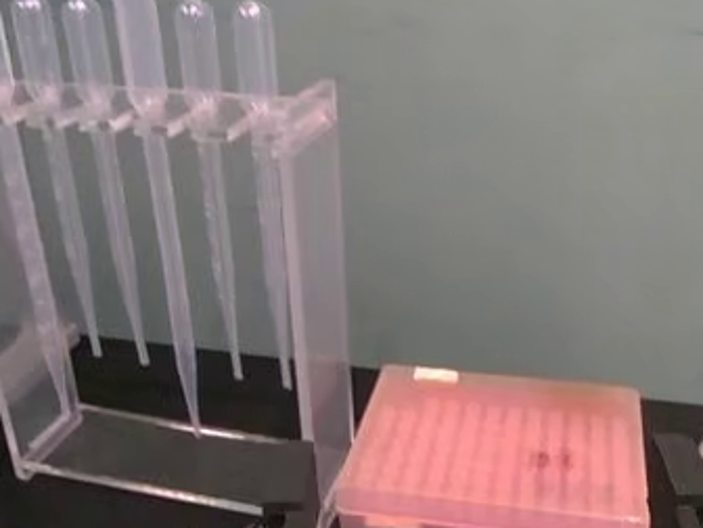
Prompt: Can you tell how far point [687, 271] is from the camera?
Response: 70.4cm

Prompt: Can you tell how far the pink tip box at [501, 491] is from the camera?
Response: 30.9cm

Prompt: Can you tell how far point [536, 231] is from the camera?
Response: 72.6cm

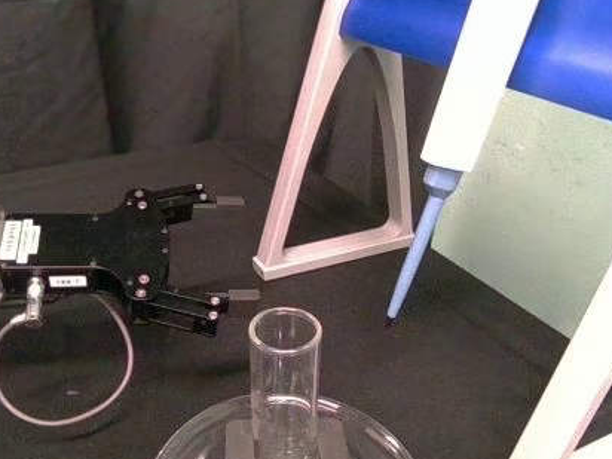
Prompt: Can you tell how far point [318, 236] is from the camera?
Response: 59.2cm

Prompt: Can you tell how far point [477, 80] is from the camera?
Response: 31.5cm

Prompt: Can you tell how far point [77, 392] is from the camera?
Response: 37.6cm

